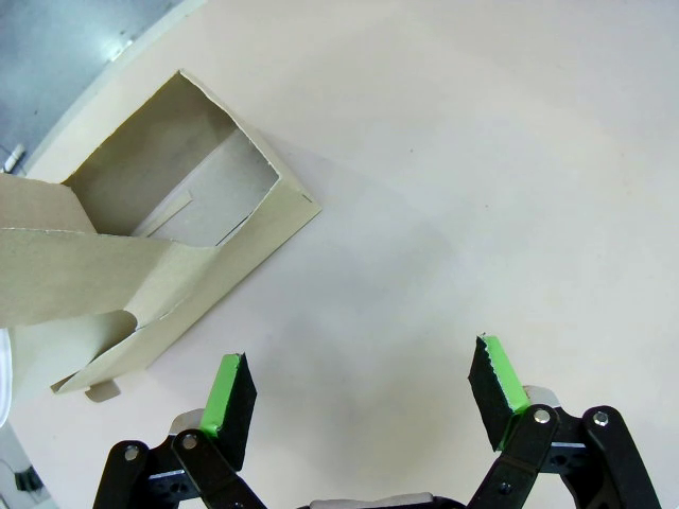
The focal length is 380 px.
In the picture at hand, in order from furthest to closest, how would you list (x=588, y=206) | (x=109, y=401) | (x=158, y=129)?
(x=109, y=401) → (x=588, y=206) → (x=158, y=129)

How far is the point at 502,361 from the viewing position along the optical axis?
0.376ft

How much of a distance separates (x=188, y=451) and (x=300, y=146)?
204 millimetres

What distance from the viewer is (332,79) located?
0.247 metres

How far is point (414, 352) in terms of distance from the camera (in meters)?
0.229

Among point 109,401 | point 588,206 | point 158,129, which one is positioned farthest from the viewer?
point 109,401

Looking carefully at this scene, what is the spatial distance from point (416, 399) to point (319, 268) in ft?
0.336

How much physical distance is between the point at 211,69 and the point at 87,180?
13.8 centimetres

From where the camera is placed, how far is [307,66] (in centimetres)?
25.0

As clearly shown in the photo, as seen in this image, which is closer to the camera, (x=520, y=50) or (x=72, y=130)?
(x=520, y=50)

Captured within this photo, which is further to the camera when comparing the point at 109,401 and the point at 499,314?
the point at 109,401

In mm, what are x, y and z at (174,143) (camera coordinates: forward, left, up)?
(213, 100, 71)

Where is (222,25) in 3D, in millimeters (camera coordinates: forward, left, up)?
(263, 95, 190)

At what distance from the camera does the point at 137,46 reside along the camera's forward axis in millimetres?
1332

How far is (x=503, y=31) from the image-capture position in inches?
9.09

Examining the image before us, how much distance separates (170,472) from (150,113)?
0.169m

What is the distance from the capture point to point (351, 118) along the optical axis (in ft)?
0.798

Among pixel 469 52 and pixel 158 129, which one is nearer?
pixel 158 129

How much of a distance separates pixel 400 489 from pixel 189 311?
0.181 metres

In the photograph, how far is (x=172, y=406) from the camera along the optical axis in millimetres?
251

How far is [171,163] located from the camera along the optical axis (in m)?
0.228

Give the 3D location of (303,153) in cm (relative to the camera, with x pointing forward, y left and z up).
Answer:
(24.7, 2.3, 7.0)

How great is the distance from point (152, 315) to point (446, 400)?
18.0 centimetres
